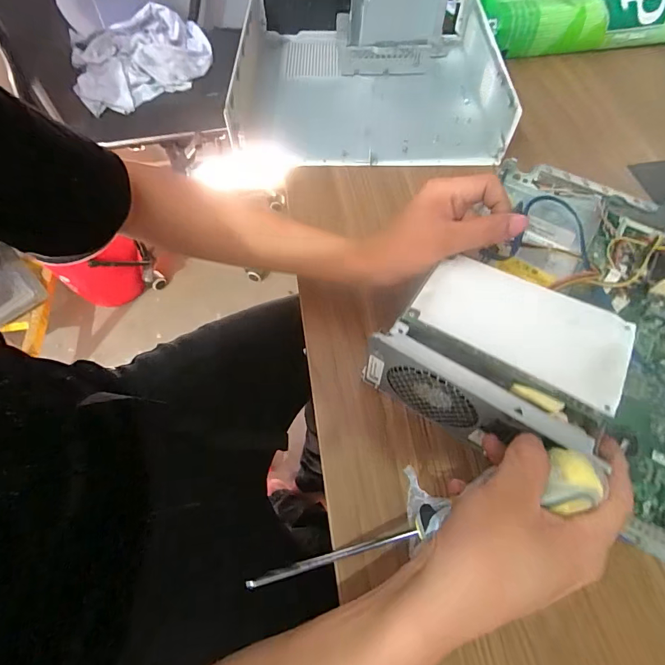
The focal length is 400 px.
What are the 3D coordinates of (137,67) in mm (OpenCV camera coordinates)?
(-451, -612, 919)

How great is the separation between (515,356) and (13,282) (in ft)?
4.202

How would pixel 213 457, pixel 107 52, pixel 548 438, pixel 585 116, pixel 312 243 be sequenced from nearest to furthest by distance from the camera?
pixel 548 438
pixel 312 243
pixel 213 457
pixel 585 116
pixel 107 52

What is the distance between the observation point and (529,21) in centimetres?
57.0

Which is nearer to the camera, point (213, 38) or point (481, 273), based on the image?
point (481, 273)

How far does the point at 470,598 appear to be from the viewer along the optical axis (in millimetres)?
192

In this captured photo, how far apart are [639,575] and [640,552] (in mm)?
15

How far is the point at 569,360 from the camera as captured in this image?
263mm

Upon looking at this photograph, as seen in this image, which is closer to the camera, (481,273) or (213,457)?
(481,273)

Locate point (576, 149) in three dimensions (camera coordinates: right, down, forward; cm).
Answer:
(31.6, -23.7, 51.5)

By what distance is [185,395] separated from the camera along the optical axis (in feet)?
1.436

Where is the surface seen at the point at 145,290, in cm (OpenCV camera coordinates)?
(-57.3, -12.8, 121.8)

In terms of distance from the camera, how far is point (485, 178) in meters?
0.302

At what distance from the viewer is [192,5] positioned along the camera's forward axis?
1044 mm

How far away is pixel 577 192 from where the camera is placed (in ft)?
1.410

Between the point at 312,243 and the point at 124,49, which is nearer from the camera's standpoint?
the point at 312,243

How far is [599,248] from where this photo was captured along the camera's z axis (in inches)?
16.28

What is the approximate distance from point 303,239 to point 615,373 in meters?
0.249

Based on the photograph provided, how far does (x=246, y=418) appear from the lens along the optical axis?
472 mm

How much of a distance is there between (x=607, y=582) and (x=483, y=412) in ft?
0.497

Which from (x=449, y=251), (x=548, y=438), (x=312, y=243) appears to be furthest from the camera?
(x=312, y=243)

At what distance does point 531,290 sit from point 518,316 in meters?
0.028

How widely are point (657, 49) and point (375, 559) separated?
33.36 inches
